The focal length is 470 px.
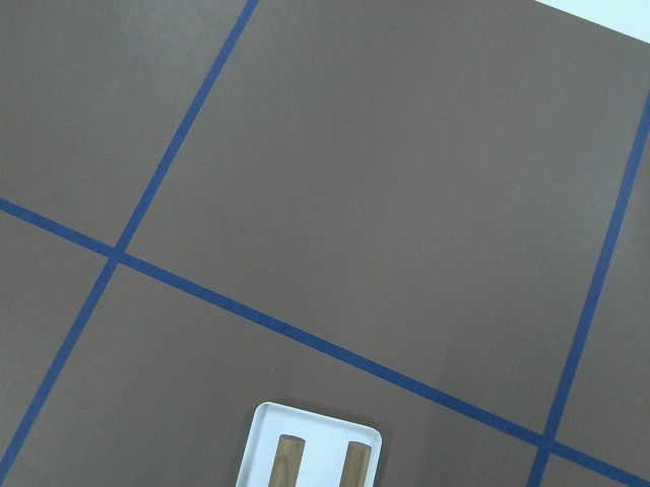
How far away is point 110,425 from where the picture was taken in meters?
0.385

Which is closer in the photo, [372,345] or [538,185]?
[372,345]

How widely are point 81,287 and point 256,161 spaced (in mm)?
188

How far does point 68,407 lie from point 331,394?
21.7cm

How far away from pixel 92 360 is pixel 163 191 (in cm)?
15.7

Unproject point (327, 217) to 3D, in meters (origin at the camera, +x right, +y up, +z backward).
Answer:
(0.002, 0.026, -0.424)

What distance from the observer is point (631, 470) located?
0.382 m

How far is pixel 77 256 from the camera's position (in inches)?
16.31

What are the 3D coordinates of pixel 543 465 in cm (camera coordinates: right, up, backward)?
(17.7, -17.8, -38.2)

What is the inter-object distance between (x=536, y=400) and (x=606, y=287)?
0.118 metres

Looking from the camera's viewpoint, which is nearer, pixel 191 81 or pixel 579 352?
pixel 579 352

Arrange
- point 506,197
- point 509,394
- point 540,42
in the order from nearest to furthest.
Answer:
point 509,394 → point 506,197 → point 540,42

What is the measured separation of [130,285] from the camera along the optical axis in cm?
41.0

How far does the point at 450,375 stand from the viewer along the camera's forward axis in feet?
1.299

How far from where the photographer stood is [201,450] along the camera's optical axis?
38.2 cm

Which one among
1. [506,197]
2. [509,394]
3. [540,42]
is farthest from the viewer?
[540,42]

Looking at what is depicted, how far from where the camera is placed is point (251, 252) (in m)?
0.417

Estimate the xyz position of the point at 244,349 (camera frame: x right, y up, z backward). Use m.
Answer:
(-0.069, -0.087, -0.399)

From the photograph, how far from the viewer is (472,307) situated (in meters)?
0.408

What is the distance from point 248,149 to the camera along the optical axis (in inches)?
17.22

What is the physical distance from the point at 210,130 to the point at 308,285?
6.78 inches

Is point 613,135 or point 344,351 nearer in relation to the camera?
point 344,351

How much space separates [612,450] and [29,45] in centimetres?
64.2
